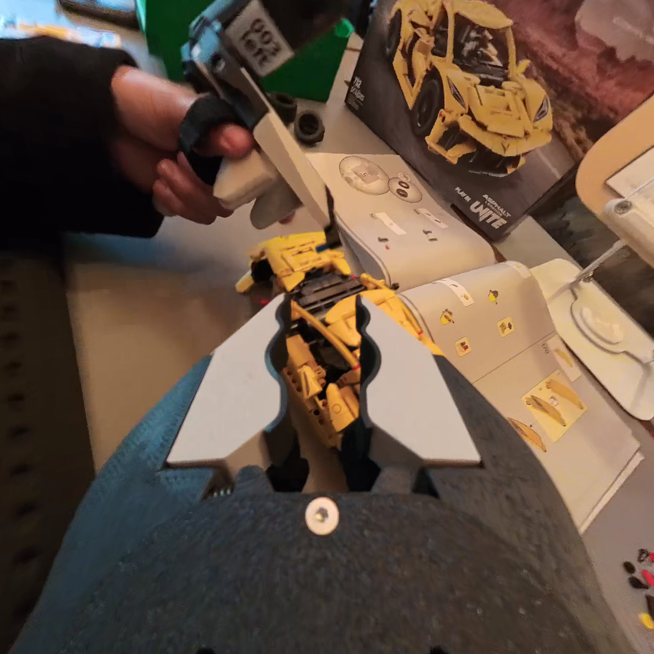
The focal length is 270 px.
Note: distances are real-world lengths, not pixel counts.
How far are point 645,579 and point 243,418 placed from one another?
1.249ft

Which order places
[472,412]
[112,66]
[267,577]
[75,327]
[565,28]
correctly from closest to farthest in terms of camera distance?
[267,577] → [472,412] → [112,66] → [75,327] → [565,28]

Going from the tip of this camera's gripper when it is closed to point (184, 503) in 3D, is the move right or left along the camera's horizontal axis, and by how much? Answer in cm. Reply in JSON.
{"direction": "left", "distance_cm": 2.8}

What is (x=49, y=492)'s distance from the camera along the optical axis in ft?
0.498

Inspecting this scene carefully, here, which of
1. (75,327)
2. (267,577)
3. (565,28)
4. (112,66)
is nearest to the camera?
(267,577)

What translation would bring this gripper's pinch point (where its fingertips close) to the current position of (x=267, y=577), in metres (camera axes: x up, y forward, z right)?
(-0.054, -0.110, -0.008)

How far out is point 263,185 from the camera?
160 mm

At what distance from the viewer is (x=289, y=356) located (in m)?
0.208

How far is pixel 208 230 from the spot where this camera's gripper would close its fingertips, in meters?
0.208

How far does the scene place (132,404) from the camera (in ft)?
0.649

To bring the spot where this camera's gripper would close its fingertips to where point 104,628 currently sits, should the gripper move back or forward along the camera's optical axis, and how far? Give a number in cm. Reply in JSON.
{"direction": "back", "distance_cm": 11.4}

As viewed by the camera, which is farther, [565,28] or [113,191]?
[565,28]

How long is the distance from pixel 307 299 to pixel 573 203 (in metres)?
2.963

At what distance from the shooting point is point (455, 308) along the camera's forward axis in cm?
29.1

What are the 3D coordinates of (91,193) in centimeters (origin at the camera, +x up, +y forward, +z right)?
(10.2, 20.9, -17.9)

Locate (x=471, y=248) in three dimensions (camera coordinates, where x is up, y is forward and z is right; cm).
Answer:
(10.4, 36.3, 19.2)

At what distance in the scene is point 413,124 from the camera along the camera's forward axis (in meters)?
0.441

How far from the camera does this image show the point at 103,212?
221 mm

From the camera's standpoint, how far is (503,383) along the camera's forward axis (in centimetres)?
29.2

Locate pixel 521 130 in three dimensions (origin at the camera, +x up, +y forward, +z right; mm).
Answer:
(250, 349, 247)

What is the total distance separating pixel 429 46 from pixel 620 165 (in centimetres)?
29.7

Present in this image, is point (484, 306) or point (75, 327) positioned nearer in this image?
point (75, 327)

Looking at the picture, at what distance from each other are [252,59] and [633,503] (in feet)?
1.692

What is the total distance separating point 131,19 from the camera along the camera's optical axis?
43.7 centimetres

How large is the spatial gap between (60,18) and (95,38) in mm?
61

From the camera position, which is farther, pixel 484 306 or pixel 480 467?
pixel 484 306

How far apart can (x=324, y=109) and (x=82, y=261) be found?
46.7 cm
